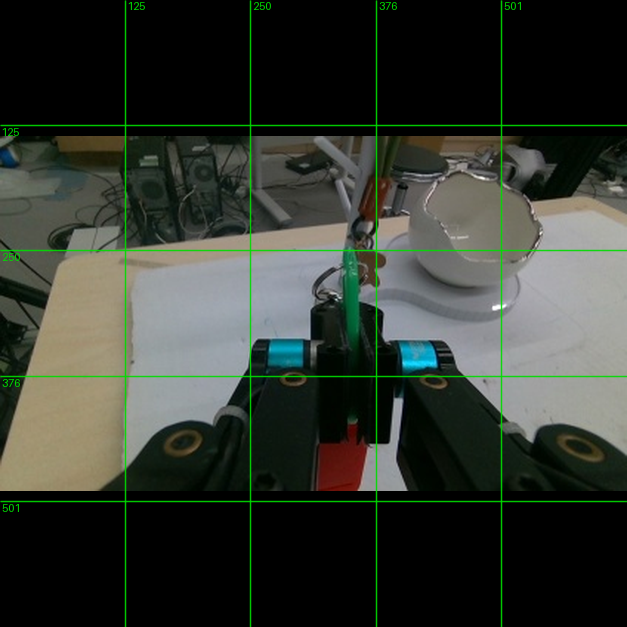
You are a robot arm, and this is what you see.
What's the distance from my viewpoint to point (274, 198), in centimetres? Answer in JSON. {"result_cm": 191.2}
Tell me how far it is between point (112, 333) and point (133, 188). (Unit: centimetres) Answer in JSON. {"result_cm": 121.3}
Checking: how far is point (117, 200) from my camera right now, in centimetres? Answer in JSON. {"result_cm": 177.4}
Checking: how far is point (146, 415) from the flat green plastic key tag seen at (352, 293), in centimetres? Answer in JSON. {"result_cm": 23.0}
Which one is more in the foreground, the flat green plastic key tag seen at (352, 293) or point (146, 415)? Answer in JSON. {"result": "flat green plastic key tag seen at (352, 293)"}
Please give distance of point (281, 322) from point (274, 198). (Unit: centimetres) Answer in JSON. {"result_cm": 173.6}
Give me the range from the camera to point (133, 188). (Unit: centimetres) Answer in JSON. {"result_cm": 129.0}
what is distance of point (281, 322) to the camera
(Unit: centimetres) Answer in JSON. {"result_cm": 33.3}
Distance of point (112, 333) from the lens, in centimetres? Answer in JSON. {"result_cm": 32.9}
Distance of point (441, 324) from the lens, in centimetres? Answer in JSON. {"result_cm": 35.1}
